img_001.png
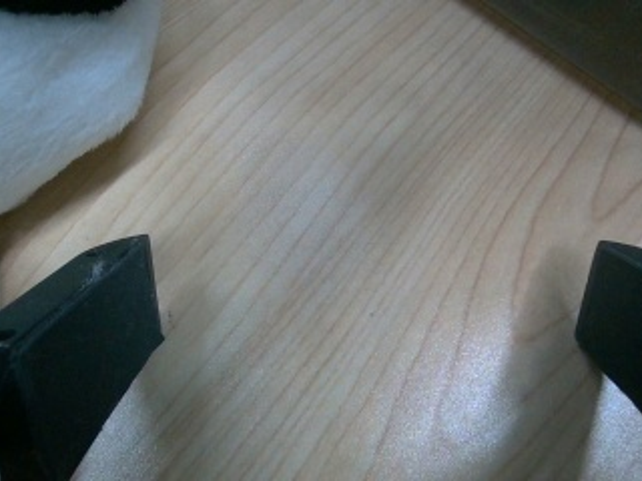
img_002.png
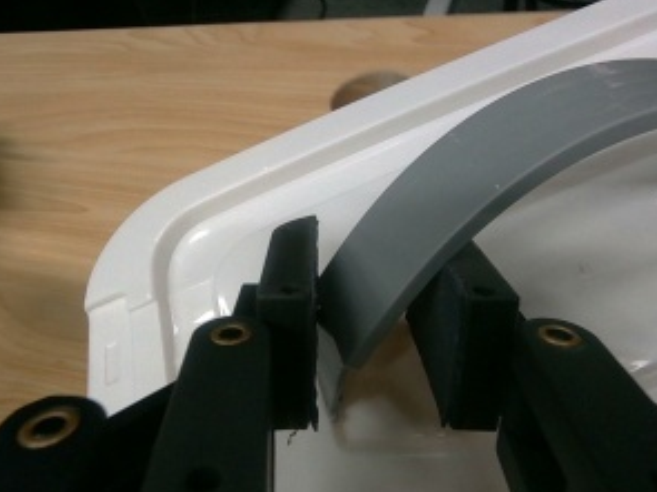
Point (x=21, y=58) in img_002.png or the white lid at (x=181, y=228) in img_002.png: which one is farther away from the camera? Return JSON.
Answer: {"value": "point (x=21, y=58) in img_002.png"}
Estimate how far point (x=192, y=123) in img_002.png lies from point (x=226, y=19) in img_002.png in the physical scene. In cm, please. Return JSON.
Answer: {"value_cm": 132.1}
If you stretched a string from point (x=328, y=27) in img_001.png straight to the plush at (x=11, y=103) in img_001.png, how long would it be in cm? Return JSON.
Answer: {"value_cm": 9.4}
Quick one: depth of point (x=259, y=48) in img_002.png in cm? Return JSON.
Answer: {"value_cm": 33.4}
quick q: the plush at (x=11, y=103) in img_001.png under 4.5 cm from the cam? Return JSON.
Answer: {"value": false}
